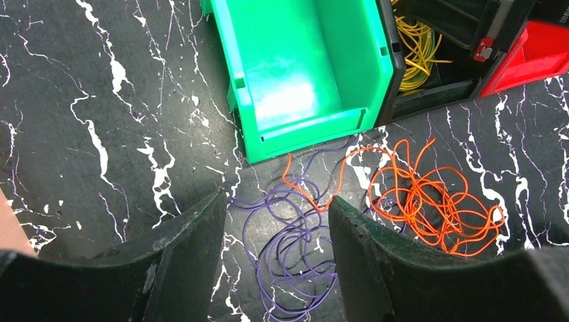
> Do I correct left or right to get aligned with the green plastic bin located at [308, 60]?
right
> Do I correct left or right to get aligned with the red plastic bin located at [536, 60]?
right
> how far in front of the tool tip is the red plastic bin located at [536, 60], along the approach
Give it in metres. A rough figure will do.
0.18 metres
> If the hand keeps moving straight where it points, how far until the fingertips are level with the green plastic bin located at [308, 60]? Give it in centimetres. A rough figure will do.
18 centimetres
